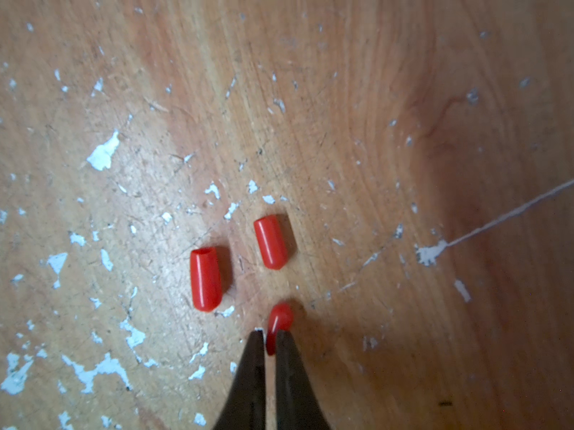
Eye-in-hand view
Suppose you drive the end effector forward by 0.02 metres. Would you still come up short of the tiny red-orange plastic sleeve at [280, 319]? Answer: No.
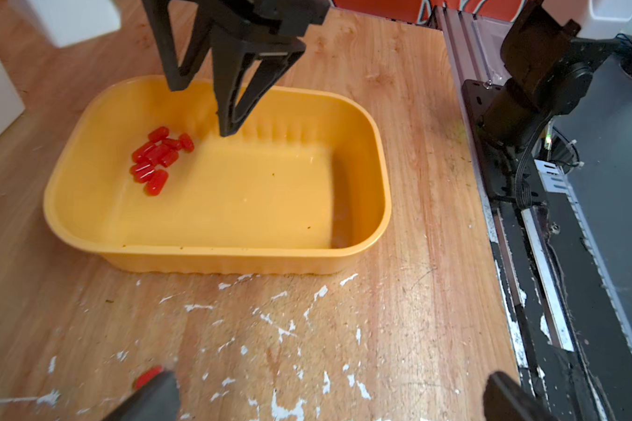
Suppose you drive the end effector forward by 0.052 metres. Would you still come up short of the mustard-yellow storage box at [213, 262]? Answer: Yes.
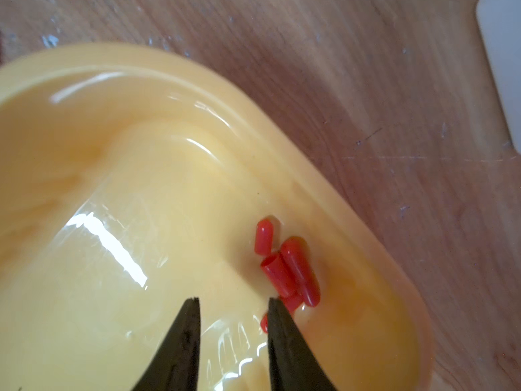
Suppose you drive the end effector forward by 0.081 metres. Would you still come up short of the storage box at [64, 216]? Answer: No.
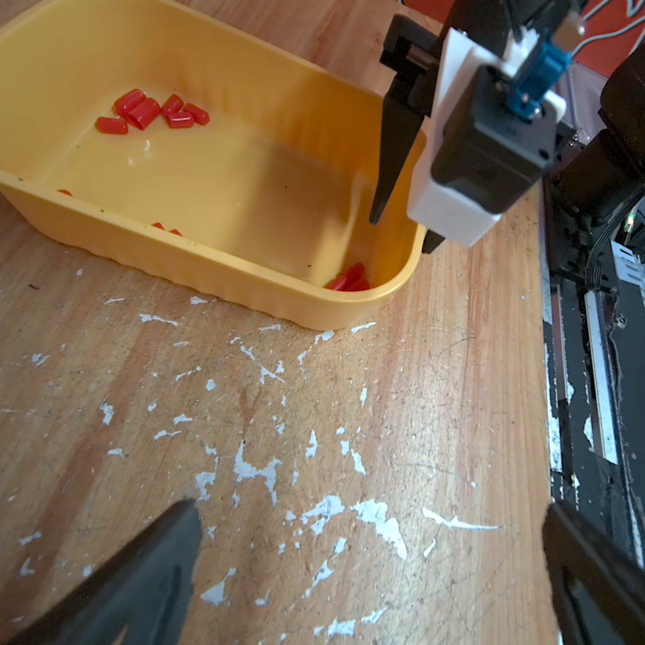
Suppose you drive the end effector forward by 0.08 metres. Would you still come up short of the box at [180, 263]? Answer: Yes.
